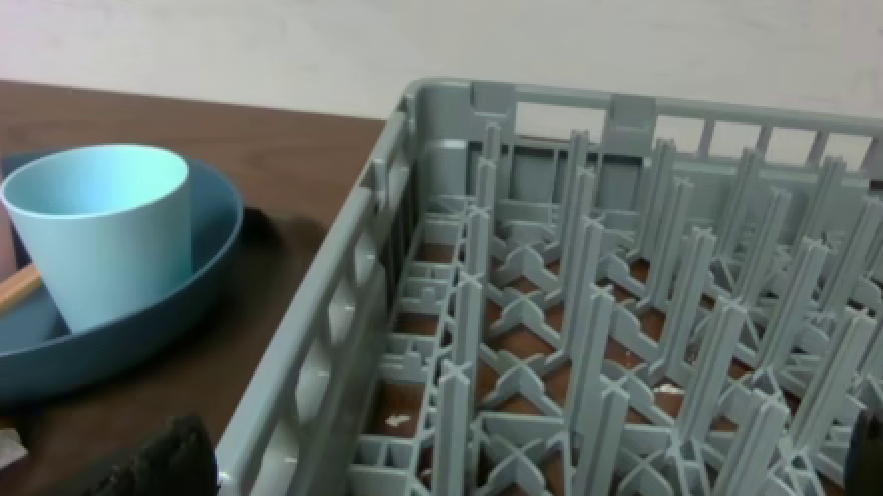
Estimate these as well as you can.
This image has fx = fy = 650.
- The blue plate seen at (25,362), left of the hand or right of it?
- left
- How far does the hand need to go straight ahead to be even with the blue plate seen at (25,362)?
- 14.2 cm
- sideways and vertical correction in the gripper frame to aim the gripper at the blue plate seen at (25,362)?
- 20.0 cm left and 8.7 cm down
